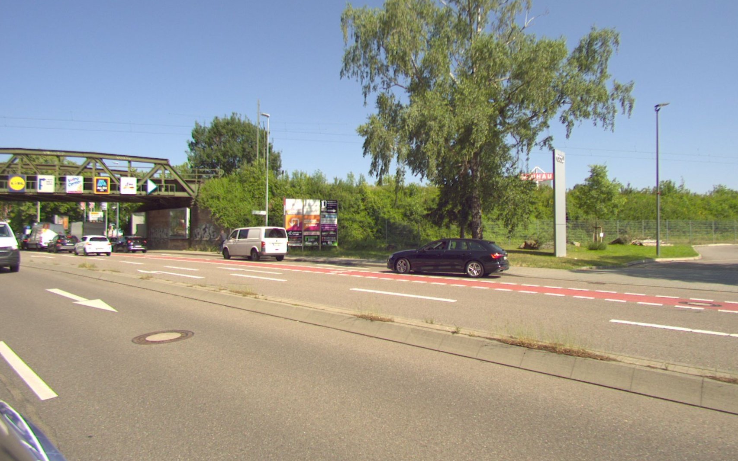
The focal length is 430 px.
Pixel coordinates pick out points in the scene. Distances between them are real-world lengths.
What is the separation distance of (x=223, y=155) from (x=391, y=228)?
91.4 ft

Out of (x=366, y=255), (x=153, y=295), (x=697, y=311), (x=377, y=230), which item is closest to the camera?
(x=697, y=311)

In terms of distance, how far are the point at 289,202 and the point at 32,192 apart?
24809 mm

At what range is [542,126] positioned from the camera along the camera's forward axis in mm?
27247

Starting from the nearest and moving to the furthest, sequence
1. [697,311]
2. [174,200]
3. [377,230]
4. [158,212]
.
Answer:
[697,311]
[377,230]
[174,200]
[158,212]

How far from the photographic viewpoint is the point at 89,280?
13.5m

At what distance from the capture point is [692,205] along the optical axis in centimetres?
5038

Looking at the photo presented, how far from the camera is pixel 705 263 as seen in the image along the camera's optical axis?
2202 cm

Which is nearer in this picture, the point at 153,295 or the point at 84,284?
the point at 153,295

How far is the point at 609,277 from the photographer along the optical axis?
1553 centimetres

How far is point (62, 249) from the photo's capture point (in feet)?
119

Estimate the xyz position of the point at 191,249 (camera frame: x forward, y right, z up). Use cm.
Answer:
(4013, -1641, -168)

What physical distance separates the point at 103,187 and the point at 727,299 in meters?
44.1

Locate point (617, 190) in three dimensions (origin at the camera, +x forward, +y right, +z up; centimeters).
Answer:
(2847, 1654, 258)

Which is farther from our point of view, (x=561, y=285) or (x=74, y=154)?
(x=74, y=154)

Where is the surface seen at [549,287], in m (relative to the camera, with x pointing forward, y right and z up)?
(12.71, 5.34, -1.64)

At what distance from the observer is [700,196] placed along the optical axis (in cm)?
5225

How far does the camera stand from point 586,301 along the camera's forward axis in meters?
9.72

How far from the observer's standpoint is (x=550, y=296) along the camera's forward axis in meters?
10.5

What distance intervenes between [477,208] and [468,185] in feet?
5.04

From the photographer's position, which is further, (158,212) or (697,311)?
(158,212)

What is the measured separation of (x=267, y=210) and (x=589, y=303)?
3252cm

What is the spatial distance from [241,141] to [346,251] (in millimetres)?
35841
